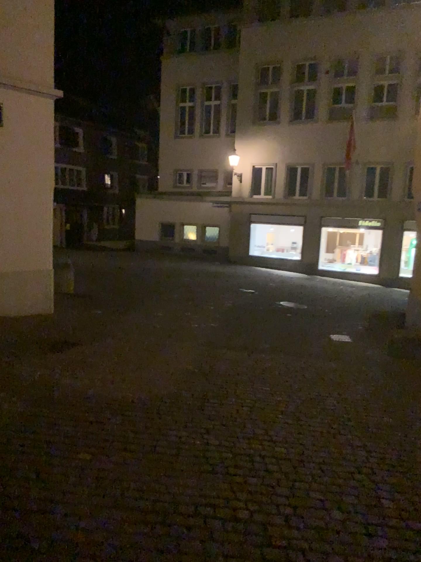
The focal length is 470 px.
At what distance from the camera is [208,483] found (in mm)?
2930

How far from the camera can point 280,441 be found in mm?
3660

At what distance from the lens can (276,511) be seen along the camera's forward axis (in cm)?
268

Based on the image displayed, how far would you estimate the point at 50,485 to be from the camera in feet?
9.06

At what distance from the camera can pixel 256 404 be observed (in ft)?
14.7

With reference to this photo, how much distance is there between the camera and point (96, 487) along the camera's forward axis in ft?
9.09

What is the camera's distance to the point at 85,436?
135 inches

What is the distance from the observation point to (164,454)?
326 centimetres

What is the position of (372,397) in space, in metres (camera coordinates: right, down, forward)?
(1.71, 1.28, 4.88)

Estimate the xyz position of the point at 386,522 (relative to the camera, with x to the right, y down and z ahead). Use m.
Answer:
(1.01, 1.42, 2.68)

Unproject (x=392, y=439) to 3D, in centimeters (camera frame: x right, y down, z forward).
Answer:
(152, 136, 388)

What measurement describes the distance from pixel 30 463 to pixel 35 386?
1.46 metres

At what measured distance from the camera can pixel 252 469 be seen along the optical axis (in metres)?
3.15

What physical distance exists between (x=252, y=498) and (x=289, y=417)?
1472 millimetres
